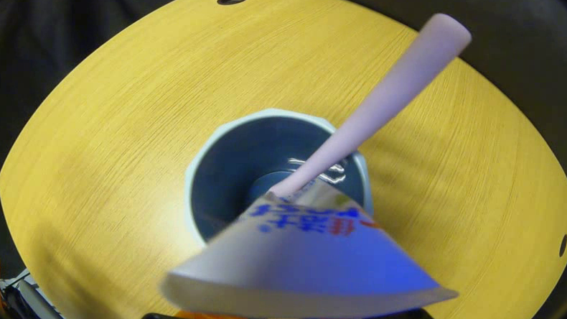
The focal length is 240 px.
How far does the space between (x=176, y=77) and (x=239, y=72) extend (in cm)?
8.2

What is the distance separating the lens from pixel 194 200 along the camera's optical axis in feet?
0.28

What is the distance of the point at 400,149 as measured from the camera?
214mm

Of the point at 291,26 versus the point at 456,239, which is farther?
the point at 291,26

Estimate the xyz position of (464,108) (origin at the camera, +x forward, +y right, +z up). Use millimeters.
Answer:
(235, 245, 81)

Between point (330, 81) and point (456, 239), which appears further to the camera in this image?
point (330, 81)

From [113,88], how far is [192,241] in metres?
0.27

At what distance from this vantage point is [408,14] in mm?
281

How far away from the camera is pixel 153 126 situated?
22.8 centimetres

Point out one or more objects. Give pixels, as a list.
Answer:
- toothbrush handle [390,93]
- cup [225,172]

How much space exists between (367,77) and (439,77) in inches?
4.86

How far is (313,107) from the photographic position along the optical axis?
0.23m

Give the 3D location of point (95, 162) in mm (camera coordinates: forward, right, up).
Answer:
(211, -230, -3)

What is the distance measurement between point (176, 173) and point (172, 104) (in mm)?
95

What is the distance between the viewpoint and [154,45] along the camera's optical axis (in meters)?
0.28

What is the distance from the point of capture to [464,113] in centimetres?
23.1

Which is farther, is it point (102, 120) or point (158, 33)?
point (158, 33)

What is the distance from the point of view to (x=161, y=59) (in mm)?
266
